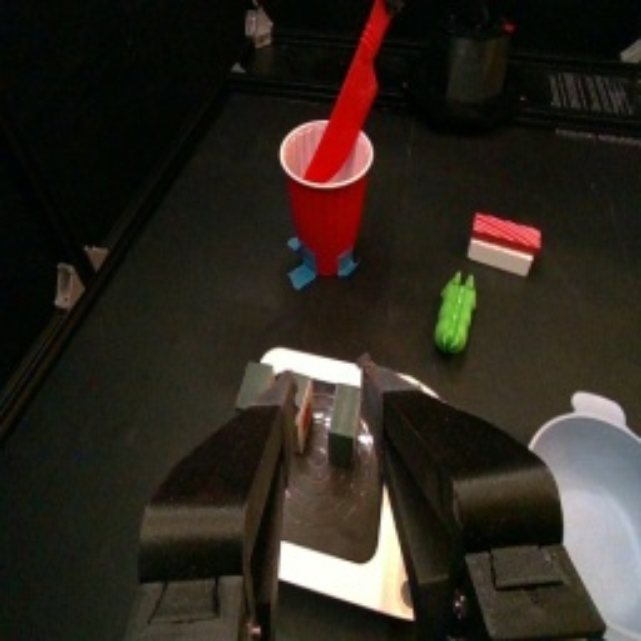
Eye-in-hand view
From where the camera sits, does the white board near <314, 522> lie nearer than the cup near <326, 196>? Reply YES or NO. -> YES.
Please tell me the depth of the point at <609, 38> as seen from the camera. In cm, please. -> Around 73.2 centimetres.
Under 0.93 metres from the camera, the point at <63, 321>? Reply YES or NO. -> YES.
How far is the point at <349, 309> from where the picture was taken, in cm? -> It's about 45.2 centimetres away.
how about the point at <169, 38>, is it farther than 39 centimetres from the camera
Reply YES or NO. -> YES.
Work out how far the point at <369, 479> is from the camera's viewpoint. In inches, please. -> The depth is 12.9 inches.
